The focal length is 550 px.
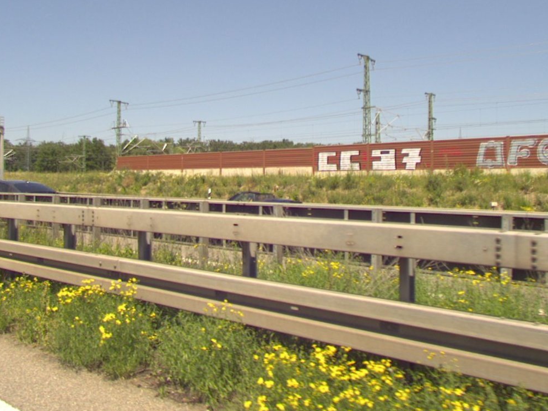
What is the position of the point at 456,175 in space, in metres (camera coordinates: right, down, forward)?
(12.00, -1.94, 36.79)

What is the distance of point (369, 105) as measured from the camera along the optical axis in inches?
2061

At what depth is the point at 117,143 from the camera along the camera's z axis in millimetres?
77392

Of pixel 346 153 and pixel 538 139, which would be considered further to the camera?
pixel 346 153

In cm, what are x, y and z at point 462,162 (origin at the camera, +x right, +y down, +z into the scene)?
(1261, -280, 3757)

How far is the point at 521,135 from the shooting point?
116 feet

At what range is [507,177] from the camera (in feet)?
113

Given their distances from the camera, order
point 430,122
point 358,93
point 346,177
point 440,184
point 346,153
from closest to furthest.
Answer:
point 440,184 < point 346,177 < point 346,153 < point 358,93 < point 430,122

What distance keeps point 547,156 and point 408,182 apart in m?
8.43

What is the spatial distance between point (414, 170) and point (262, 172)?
13646mm

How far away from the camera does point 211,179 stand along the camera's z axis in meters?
49.1

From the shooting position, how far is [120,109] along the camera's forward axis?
253 feet

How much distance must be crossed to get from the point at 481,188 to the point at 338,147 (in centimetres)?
1218

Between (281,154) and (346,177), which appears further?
(281,154)

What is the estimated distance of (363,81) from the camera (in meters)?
52.3

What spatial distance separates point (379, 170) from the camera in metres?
41.4

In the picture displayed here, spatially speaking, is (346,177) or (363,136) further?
(363,136)

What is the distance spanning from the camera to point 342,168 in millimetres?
43381

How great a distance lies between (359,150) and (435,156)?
236 inches

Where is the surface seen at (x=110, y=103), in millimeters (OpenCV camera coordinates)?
(-23242, -13974, 76136)

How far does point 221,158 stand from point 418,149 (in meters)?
18.9

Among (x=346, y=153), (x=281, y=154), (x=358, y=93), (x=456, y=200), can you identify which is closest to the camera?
(x=456, y=200)

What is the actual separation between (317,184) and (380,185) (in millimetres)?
5140
